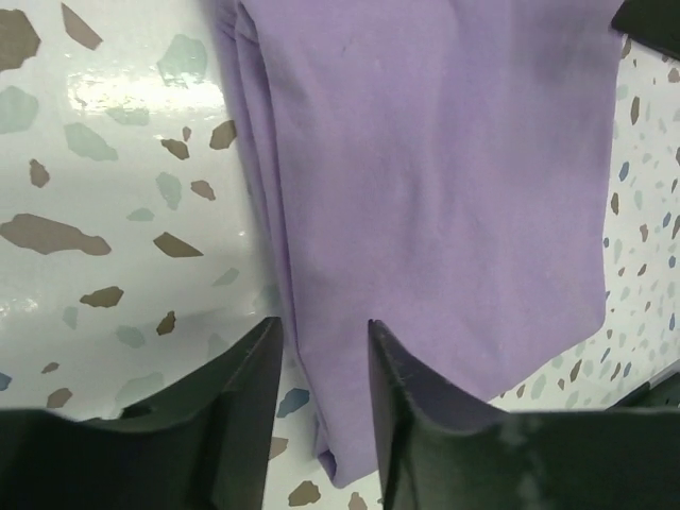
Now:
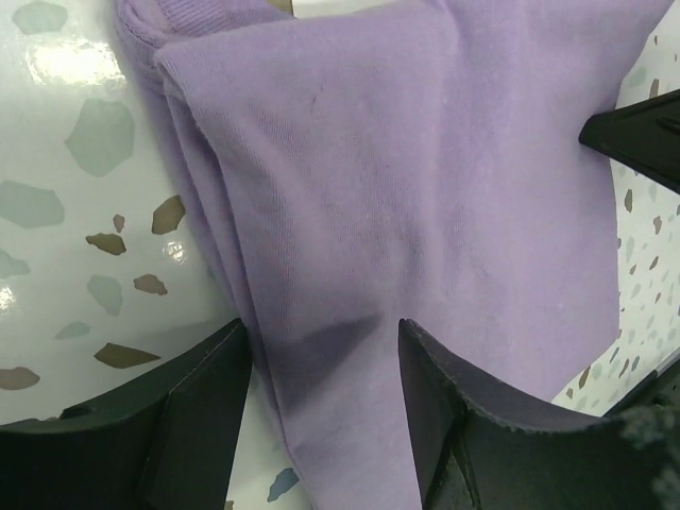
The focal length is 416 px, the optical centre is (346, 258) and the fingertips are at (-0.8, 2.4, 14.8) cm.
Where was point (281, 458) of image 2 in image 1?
[293, 376]
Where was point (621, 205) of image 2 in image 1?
[607, 206]
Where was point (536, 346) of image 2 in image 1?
[523, 307]
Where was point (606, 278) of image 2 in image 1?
[591, 261]
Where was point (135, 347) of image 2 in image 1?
[185, 241]
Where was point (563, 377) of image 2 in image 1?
[550, 348]
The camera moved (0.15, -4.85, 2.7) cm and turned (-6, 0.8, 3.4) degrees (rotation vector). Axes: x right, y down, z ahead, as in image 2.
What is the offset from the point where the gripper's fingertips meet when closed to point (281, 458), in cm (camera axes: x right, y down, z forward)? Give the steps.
Match in image 1: (293, 376)
Lens distortion: small
With the camera's turn undone = (293, 376) rotated by (6, -0.8, -3.4) degrees = (294, 333)
Disparity in y = 333 − 458 = -125 px
Pixels from centre = 333 − 258 = 75 px
Depth = (focal length × move down − pixels from centre × move ahead) / disparity = (416 × (-4.85) − 75 × 2.7) / (-125) = (-2017.6 − 202.5) / (-125) = -2220.1 / (-125) = 17.8 cm
Right of the camera = (x − centre x) × depth / focal length = (281 − 346) × 17.8 / 416 = -2.8 cm
Down from the camera = (y − centre y) × depth / focal length = (458 − 258) × 17.8 / 416 = 8.6 cm
Offset = (right, down, depth) − fingertips = (-2.8, 8.6, 17.8) − (-0.8, 2.4, 14.8) = (-2.0, 6.2, 3.0) cm
Would closing now pinch that exact spot? no
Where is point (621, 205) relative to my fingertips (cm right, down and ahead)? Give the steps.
Match in image 1: (607, 206)
Lens distortion: small
With the camera's turn undone = (607, 206) rotated by (6, -0.8, -3.4) degrees = (599, 146)
Disparity in y = 146 − 205 = -59 px
Pixels from centre = 146 − 258 = -112 px
Depth = (focal length × move down − pixels from centre × move ahead) / disparity = (416 × (-4.85) − (-112) × 2.7) / (-59) = (-2017.6 − (-302.4)) / (-59) = -1715.2 / (-59) = 29.1 cm
Right of the camera ≈ 19.4 cm
Down from the camera ≈ -3.8 cm
Offset = (right, down, depth) − fingertips = (19.4, -3.8, 29.1) − (-0.8, 2.4, 14.8) = (20.2, -6.2, 14.3) cm
Would closing now pinch that exact spot? no
